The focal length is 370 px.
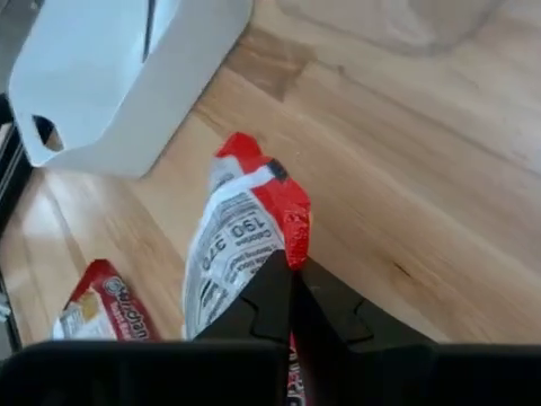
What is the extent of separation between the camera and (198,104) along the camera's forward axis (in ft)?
0.941

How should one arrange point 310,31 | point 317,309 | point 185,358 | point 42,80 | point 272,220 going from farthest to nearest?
point 42,80 → point 310,31 → point 272,220 → point 317,309 → point 185,358

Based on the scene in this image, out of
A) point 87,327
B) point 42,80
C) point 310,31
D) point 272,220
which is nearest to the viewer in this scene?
point 272,220

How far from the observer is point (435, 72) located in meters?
0.187

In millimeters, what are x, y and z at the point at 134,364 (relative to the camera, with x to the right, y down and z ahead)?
(-13, 15, 34)

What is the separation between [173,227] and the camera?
0.279m

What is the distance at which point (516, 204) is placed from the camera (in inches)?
6.22

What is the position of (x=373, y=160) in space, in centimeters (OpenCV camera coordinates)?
(5.5, -2.3, 19.8)

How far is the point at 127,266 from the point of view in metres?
0.303

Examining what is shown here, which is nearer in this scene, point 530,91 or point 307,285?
point 307,285

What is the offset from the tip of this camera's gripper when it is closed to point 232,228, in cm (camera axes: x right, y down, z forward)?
(-2.0, -1.0, 2.6)

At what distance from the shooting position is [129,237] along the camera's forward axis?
30.9 cm

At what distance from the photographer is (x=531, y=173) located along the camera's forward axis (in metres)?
0.157

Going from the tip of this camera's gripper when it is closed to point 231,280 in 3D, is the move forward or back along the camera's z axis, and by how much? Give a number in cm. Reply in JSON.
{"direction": "forward", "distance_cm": 1.9}

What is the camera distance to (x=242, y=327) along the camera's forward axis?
6.2 cm

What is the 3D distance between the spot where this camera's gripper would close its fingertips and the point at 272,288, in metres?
0.032

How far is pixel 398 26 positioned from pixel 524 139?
9.0 cm

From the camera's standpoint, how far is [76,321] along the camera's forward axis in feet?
0.881

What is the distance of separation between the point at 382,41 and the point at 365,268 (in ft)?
0.415

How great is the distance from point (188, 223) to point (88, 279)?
97 millimetres

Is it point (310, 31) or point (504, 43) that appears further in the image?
point (310, 31)

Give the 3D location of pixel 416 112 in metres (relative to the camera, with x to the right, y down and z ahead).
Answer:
(0.074, -0.046, 0.189)

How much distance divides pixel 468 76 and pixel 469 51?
1.3cm

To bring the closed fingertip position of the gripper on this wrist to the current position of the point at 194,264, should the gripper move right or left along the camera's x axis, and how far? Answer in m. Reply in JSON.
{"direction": "left", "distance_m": 0.036}

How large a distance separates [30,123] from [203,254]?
0.243 metres

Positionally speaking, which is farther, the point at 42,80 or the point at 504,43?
the point at 42,80

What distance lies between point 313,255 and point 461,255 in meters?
0.074
